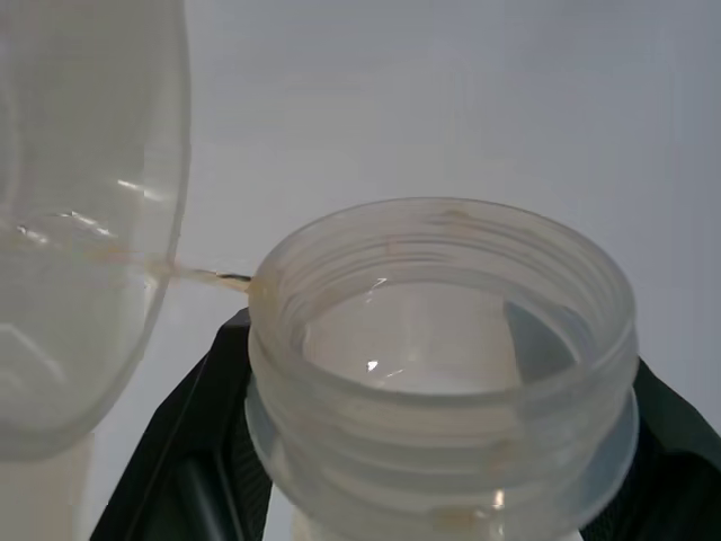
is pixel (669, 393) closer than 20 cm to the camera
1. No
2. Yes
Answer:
2. Yes
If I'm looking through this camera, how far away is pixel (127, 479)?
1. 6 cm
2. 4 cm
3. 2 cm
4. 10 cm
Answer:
1. 6 cm
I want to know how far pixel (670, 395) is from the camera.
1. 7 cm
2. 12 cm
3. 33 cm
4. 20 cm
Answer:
1. 7 cm
